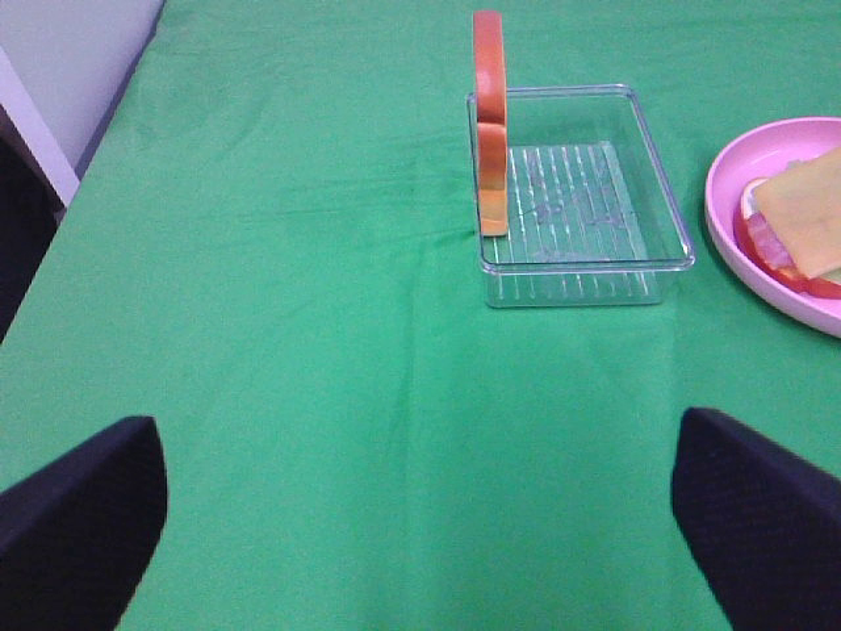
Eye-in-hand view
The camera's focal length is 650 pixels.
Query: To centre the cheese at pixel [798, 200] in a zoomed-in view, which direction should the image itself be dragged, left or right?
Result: Left.
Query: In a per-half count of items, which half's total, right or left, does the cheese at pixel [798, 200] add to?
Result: Right.
